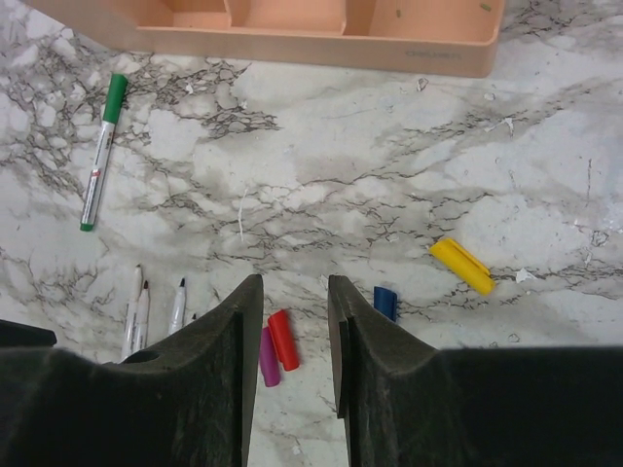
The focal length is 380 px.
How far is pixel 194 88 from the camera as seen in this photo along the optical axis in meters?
0.308

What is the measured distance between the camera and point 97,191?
33.9 cm

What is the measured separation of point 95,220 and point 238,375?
0.314 meters

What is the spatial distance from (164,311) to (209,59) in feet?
0.682

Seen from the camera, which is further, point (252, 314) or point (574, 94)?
point (574, 94)

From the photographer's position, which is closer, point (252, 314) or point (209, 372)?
point (209, 372)

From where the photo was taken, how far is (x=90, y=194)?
33.7 cm

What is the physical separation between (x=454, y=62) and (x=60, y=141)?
356 millimetres

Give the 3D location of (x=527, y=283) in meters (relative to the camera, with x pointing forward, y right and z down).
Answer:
(0.220, 0.124, 0.028)

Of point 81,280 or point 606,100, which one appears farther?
point 81,280

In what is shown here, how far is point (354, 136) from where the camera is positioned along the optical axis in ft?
0.851

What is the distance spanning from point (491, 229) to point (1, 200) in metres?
0.466

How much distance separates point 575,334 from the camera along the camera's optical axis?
21.1 centimetres

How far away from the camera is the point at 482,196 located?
0.230m

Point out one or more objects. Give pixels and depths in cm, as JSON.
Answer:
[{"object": "green-capped pen", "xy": [100, 157], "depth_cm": 33.3}]

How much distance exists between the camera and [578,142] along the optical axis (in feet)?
0.696

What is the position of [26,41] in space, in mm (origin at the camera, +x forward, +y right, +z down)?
(386, -292, -197)

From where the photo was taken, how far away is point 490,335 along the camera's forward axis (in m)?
0.227
